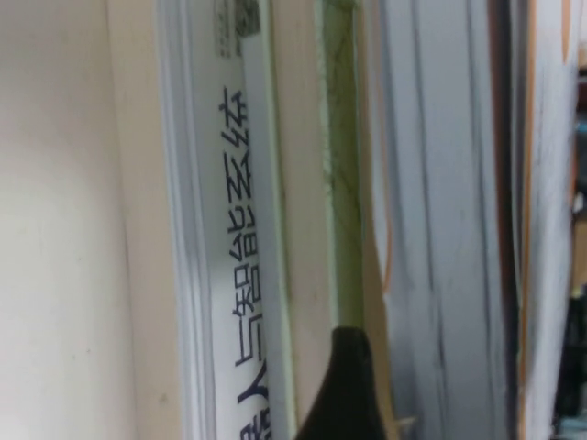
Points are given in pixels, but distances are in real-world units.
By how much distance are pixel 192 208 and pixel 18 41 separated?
0.260 feet

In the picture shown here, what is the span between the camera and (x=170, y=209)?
18.5 cm

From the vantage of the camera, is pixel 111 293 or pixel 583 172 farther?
pixel 583 172

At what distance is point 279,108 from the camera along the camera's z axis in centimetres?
19.1

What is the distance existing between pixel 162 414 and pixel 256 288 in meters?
0.057

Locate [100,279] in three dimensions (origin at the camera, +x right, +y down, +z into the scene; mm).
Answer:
(-70, 19, 207)

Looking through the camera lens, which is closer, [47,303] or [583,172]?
[47,303]

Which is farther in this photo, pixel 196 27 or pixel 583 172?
pixel 583 172

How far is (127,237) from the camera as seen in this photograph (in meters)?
0.211

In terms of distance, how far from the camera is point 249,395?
0.205 metres

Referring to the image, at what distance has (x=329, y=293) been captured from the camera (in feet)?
0.619

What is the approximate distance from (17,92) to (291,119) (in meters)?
0.091

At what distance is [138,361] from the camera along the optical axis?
0.213 m

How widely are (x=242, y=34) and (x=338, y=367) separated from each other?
144 millimetres

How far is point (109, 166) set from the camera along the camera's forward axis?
0.208 meters

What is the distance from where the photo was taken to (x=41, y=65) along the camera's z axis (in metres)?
0.191

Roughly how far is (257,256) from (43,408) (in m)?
0.090

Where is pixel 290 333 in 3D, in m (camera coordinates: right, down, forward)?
(0.000, 0.038, 0.200)

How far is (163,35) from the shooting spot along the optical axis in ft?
0.590

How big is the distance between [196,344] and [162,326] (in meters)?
0.020

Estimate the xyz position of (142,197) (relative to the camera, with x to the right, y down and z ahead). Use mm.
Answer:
(-53, -11, 200)
